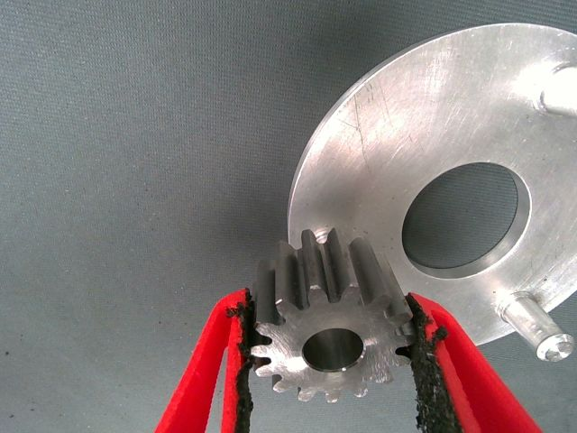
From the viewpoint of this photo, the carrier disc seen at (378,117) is 4.6 inches away.
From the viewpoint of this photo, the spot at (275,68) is 4.4 inches away.
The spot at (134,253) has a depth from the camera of 5.4 inches.
